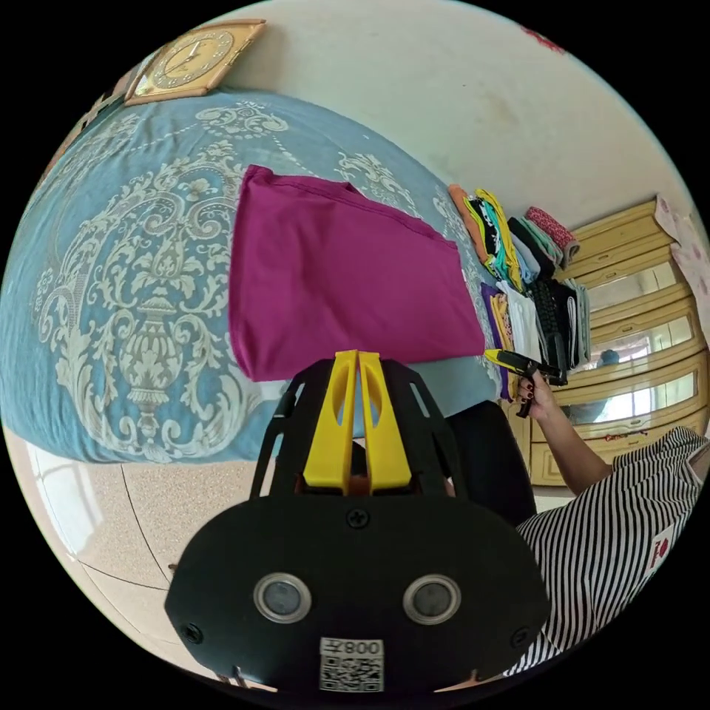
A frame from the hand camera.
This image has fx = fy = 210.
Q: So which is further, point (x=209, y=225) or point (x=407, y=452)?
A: Point (x=209, y=225)
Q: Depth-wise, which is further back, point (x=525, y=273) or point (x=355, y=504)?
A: Point (x=525, y=273)
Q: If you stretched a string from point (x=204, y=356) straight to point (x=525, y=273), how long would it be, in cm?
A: Approx. 163.5cm
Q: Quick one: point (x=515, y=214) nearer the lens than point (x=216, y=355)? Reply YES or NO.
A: NO
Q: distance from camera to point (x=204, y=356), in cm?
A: Approx. 21.0cm
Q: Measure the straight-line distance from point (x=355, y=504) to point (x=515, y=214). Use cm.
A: Approx. 193.7cm
